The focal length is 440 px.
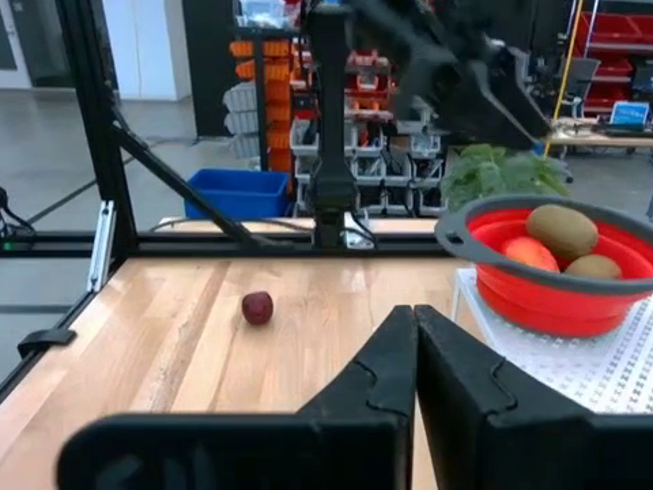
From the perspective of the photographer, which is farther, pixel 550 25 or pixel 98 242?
pixel 550 25

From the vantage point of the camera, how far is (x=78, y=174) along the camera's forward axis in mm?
3649

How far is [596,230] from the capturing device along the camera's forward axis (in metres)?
0.415

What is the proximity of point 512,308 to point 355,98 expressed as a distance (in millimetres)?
2128

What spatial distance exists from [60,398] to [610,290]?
1.852 ft

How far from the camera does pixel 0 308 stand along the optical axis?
2.154 meters

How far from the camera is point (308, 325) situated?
2.063ft

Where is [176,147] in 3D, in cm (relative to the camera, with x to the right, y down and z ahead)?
(-140.5, -91.9, 427.9)

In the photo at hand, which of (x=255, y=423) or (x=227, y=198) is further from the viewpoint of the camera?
(x=227, y=198)

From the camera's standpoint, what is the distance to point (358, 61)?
221.9cm

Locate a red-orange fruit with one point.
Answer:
[529, 255]

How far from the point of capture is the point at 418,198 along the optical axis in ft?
8.178

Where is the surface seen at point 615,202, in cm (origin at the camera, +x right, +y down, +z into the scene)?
(244.2, -36.3, 346.1)

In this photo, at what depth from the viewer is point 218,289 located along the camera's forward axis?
0.718 meters

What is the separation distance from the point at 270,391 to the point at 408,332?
1.524 feet

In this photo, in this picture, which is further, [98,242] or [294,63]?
[294,63]

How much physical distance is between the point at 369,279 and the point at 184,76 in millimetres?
5287

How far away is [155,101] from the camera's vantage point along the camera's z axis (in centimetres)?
546.0
